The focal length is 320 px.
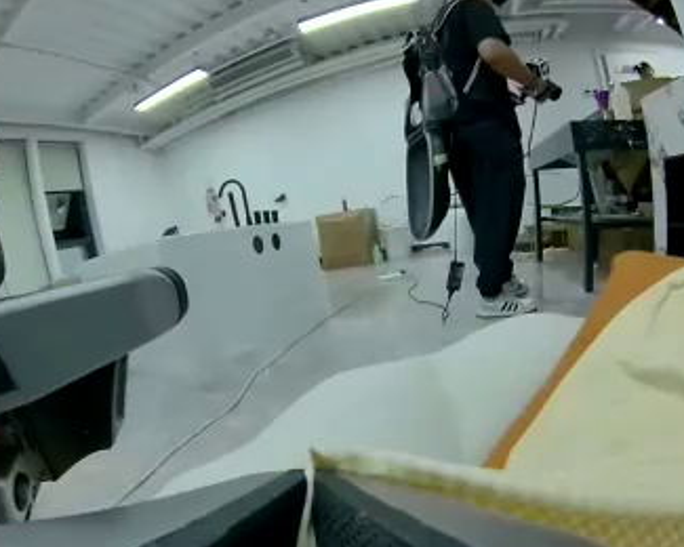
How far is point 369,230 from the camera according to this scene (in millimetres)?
3757

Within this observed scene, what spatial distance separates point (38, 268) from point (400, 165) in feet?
16.087

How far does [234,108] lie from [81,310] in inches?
207.78

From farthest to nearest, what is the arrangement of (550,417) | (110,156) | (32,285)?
(110,156)
(32,285)
(550,417)

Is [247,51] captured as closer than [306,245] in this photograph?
No

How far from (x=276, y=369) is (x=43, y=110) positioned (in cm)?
475.0

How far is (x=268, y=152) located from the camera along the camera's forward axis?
4462 mm

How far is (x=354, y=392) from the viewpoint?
347 millimetres

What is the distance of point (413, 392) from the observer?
34.9cm

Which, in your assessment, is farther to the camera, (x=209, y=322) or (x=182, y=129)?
(x=182, y=129)

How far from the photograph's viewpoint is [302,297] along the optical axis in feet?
6.898

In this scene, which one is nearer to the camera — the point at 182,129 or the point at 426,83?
the point at 426,83

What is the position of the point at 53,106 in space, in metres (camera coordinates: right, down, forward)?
(-3.634, -2.314, 2.990)

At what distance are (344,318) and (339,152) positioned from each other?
310.4 centimetres

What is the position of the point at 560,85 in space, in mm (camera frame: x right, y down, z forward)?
(2645, -2318, 3243)

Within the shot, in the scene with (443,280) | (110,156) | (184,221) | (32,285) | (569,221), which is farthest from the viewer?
(184,221)

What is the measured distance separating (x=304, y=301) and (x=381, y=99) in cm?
309.9

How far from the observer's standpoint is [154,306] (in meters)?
0.102

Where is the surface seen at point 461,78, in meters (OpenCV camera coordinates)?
(0.470, -0.761, 1.132)

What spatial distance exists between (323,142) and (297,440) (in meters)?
4.393

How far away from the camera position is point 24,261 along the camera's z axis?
294.8 centimetres

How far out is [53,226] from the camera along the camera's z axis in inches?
134.57

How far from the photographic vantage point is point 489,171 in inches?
46.04
